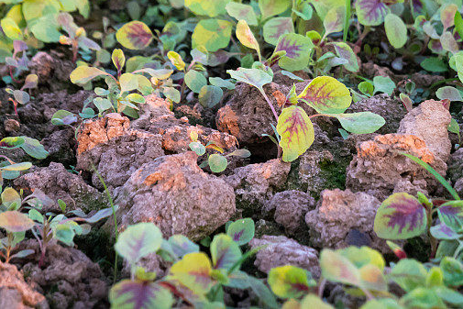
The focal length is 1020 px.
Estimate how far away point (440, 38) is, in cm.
64.3
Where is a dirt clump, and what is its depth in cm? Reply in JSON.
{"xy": [175, 197], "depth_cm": 51.3}
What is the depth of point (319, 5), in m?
0.65
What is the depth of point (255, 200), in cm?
54.5
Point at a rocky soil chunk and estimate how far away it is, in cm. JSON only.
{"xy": [137, 141], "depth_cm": 56.5}
